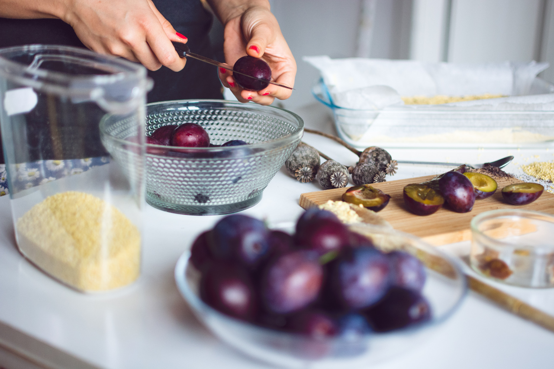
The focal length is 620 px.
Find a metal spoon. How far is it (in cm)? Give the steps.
Pixel: (493, 163)
Edge pixels: (399, 163), (513, 159)
Size in the image = √((513 − 399)² + (163 − 159)²) = 114 px
True size ≈ 15.3 cm
Depth = focal length × true size / size in the image = 620 × 15.3 / 114 = 83.2 cm
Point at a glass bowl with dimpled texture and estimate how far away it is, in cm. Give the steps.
Pixel: (214, 165)
Edge pixels: (124, 165), (300, 138)
Size in the image = √((300 − 124)² + (165 − 138)²) = 178 px
True size ≈ 18.6 cm
Depth = focal length × true size / size in the image = 620 × 18.6 / 178 = 64.8 cm
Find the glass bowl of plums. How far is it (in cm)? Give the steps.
Pixel: (317, 290)
Edge pixels: (177, 280), (461, 298)
Size in the image = √((461 − 177)² + (298 − 280)²) = 285 px
True size ≈ 18.9 cm
Depth = focal length × true size / size in the image = 620 × 18.9 / 285 = 41.1 cm
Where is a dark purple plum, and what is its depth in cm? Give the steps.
Pixel: (398, 310)
Edge pixels: (367, 318), (428, 302)
Size in the image = √((428 − 367)² + (318 − 302)²) = 63 px
True size ≈ 4.2 cm
Depth = focal length × true size / size in the image = 620 × 4.2 / 63 = 41.3 cm
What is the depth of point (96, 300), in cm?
50.2
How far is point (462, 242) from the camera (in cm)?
61.4
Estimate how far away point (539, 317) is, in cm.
48.1
